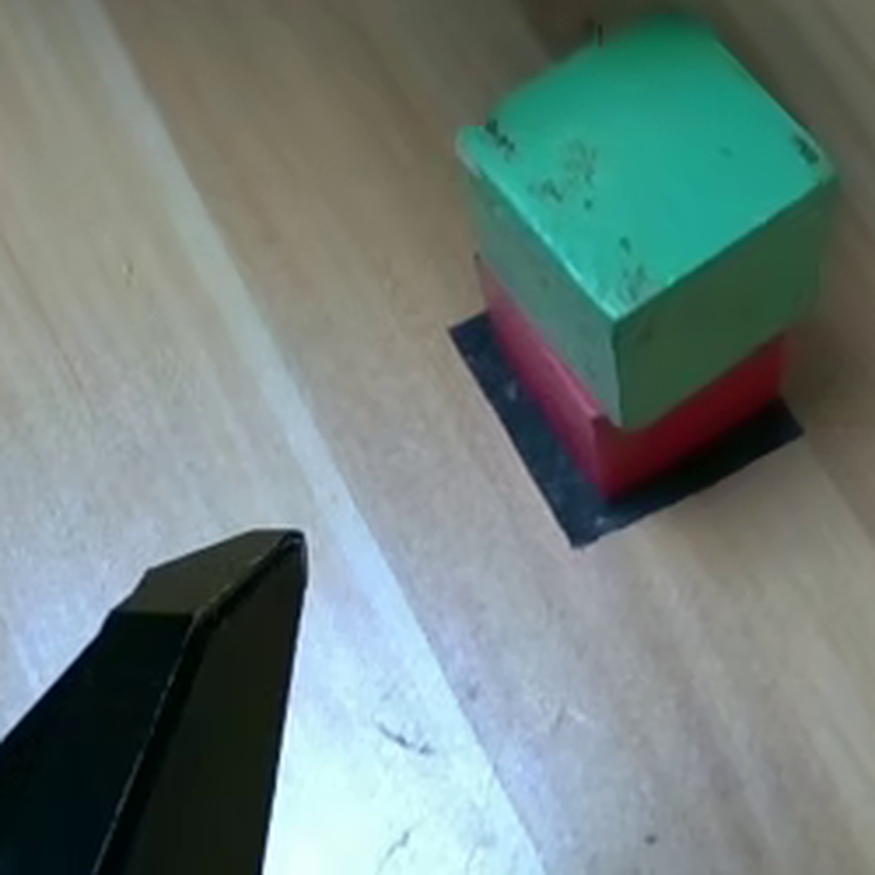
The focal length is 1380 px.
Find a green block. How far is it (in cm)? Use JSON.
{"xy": [656, 201], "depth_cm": 19.6}
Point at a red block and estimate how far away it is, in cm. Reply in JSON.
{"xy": [617, 456], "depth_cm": 24.2}
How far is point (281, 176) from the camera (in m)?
0.290
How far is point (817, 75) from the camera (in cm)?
28.9
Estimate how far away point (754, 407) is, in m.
0.256
